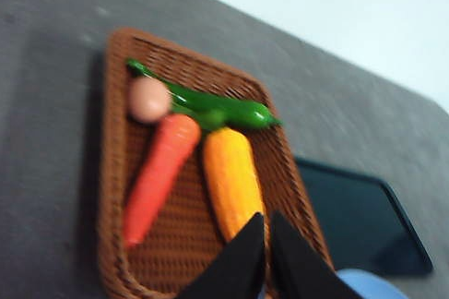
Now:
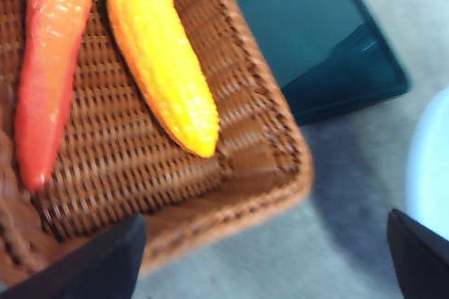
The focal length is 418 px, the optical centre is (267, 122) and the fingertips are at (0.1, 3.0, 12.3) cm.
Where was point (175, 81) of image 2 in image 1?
[242, 198]
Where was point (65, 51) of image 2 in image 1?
[173, 162]
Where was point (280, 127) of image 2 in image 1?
[315, 252]
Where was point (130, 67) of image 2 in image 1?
[211, 186]
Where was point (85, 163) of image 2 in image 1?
[161, 246]
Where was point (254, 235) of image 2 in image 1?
out of view
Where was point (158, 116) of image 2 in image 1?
[222, 223]
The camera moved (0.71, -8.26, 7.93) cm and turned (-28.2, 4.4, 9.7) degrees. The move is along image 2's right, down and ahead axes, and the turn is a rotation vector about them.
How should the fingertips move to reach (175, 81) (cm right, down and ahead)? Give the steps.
In image 1: (242, 198)
Lens distortion: small
With the camera's turn undone = (242, 198) rotated by (28.2, -4.4, -9.7) degrees = (203, -6)
Shift in y = -6 - 81 = -87 px
Pixels from centre = -6 - 122 = -128 px
Depth = (focal length * move down - pixels from centre * move ahead) / shift = (418 * (-8.26) - (-128) * 7.93) / (-87) = (-3452.68 - (-1015.04)) / (-87) = -2437.64 / (-87) = 28.0 cm
Right of the camera = (x - centre x) * depth / focal length = (175 - 267) * 28.0 / 418 = -6.2 cm
Down from the camera = (y - centre y) * depth / focal length = (81 - 122) * 28.0 / 418 = -2.7 cm
Offset = (right, down, depth) - fingertips = (-6.2, -2.7, 28.0) - (0.1, 3.0, 12.3) = (-6.3, -5.7, 15.7) cm
Would closing now pinch that exact spot? no
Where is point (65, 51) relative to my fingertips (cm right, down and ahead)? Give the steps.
In image 1: (173, 162)
Lens distortion: small
With the camera's turn undone = (173, 162) rotated by (28.2, -4.4, -9.7) degrees = (120, -33)
Shift in y = -33 - 51 = -84 px
Pixels from centre = -33 - 122 = -155 px
Depth = (focal length * move down - pixels from centre * move ahead) / shift = (418 * (-8.26) - (-155) * 7.93) / (-84) = (-3452.68 - (-1229.15)) / (-84) = -2223.53 / (-84) = 26.5 cm
Right of the camera = (x - centre x) * depth / focal length = (65 - 267) * 26.5 / 418 = -12.8 cm
Down from the camera = (y - centre y) * depth / focal length = (51 - 122) * 26.5 / 418 = -4.5 cm
Offset = (right, down, depth) - fingertips = (-12.8, -4.5, 26.5) - (0.1, 3.0, 12.3) = (-12.9, -7.5, 14.2) cm
Would closing now pinch that exact spot? no
